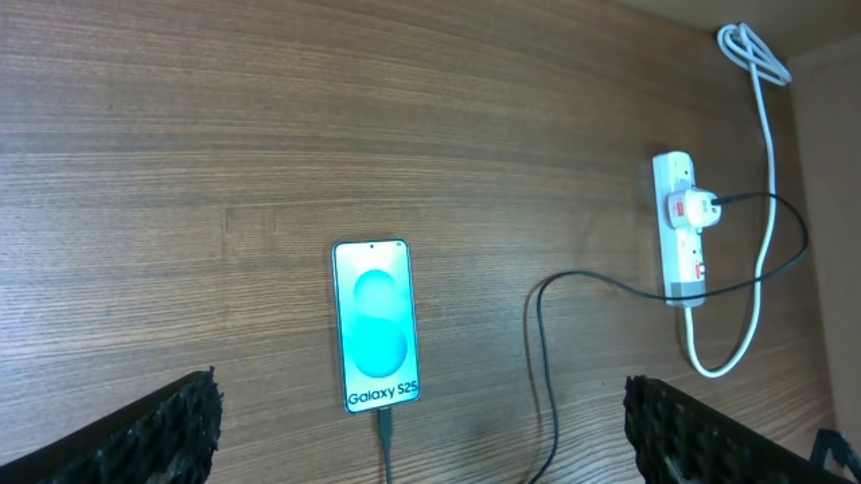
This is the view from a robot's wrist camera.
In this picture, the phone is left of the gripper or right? left
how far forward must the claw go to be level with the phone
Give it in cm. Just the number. 24.9
